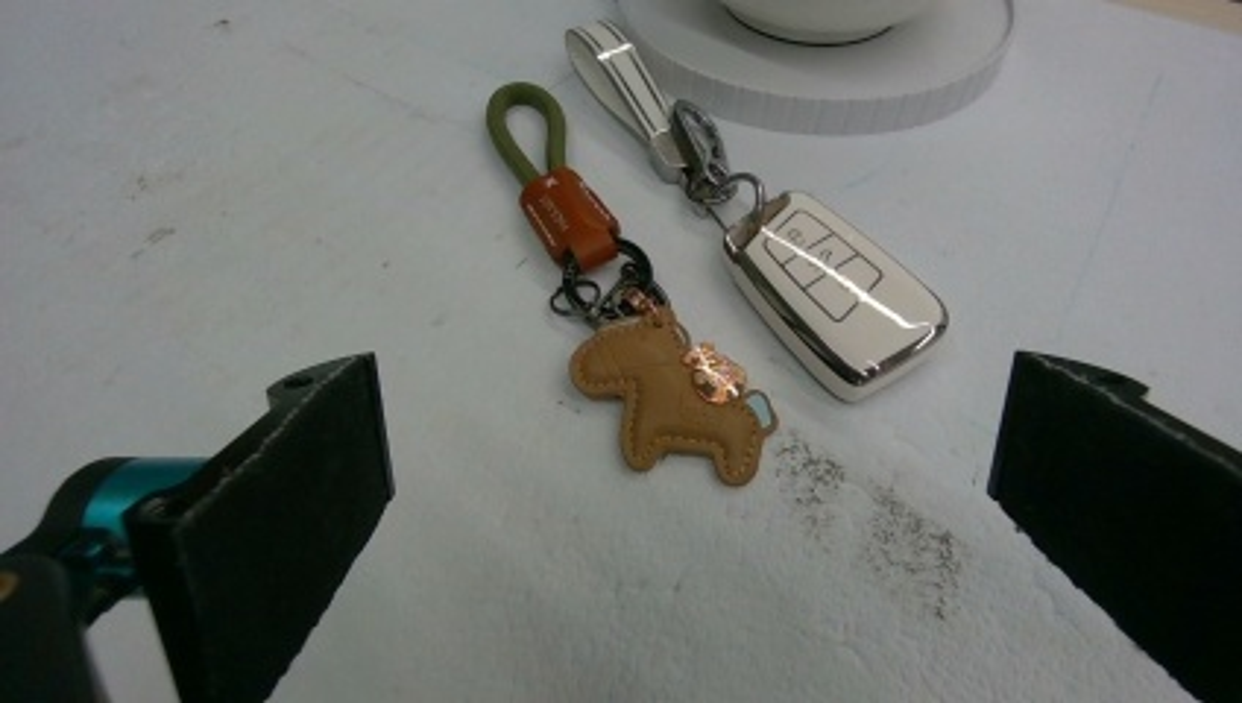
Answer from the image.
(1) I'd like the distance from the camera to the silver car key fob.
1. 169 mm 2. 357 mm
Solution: 1
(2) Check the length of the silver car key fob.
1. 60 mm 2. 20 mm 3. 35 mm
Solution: 1
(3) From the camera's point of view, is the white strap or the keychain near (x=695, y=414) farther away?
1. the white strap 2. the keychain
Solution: 1
